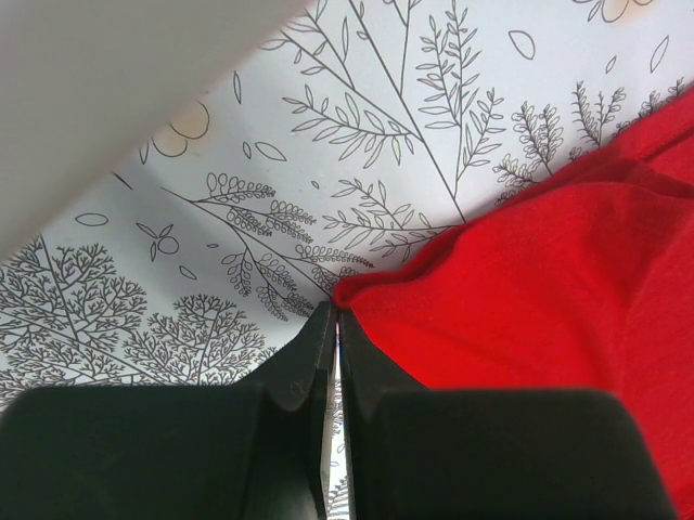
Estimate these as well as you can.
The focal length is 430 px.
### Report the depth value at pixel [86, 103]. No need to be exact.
Its depth is about 0.10 meters.

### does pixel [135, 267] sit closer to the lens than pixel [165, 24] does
nope

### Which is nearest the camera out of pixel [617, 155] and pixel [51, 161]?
Pixel [51, 161] is nearer the lens.

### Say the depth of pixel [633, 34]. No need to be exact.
Looks like 0.12 meters.

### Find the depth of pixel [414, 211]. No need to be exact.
Roughly 0.14 meters from the viewpoint.

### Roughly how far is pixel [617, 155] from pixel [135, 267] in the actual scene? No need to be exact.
Somewhere around 0.16 meters.

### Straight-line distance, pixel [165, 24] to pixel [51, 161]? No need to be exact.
Just about 0.04 meters.

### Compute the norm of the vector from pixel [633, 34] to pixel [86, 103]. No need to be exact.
It's about 0.15 meters.

